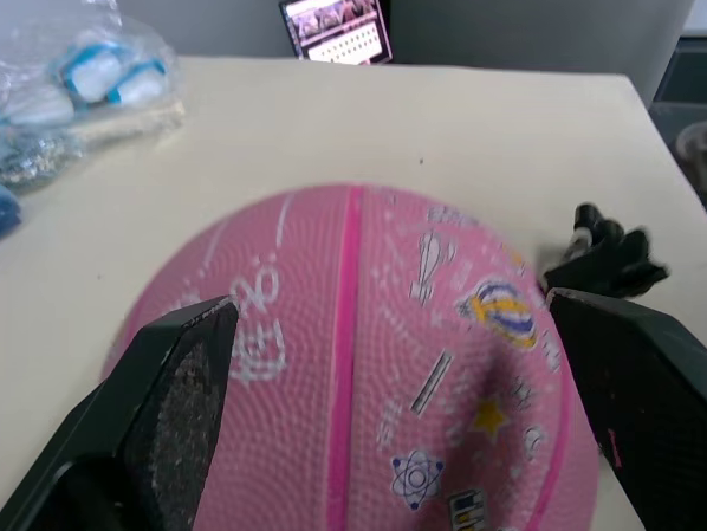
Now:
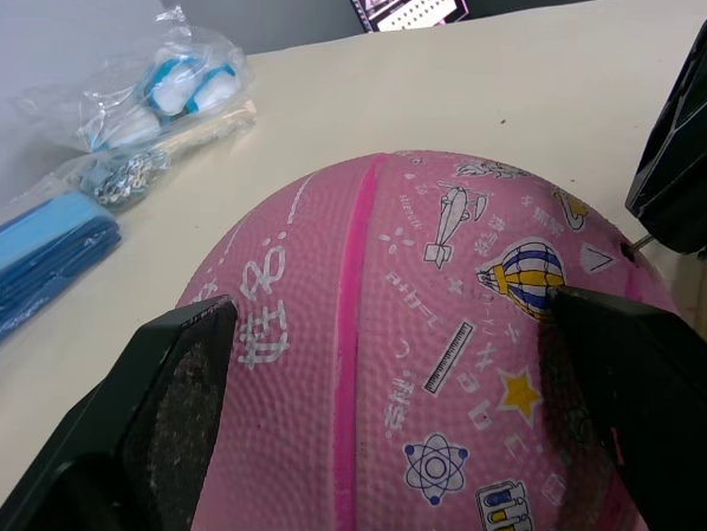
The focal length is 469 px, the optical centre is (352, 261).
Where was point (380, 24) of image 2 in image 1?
[310, 52]
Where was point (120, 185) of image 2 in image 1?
[24, 165]
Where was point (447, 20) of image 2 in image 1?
[372, 61]
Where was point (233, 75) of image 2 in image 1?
[163, 73]
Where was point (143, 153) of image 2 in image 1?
[56, 136]
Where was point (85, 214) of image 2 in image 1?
out of view
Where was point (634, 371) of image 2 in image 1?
on the gripper
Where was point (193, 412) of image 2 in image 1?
on the gripper
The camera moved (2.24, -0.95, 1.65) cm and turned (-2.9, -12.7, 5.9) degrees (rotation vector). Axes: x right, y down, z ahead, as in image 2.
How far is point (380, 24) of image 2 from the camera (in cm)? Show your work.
In image 1: (310, 52)
Lens distortion: small
With the camera's turn undone = (310, 52) rotated by (2.9, 12.7, -5.9) degrees = (391, 23)
Disparity in x = 391 − 380 = 11 px
Pixels from centre = 391 − 352 = 39 px
Depth = (focal length × move right − pixels from centre × move ahead) ÷ disparity = (469 × 2.24 − 39 × 1.65) ÷ 11 = (1050.56 − 64.35) ÷ 11 = 986.21 ÷ 11 = 89.7 cm
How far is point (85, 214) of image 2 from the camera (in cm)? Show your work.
In image 1: out of view, so can't triangulate
Depth by eye ≈ 44.6 cm
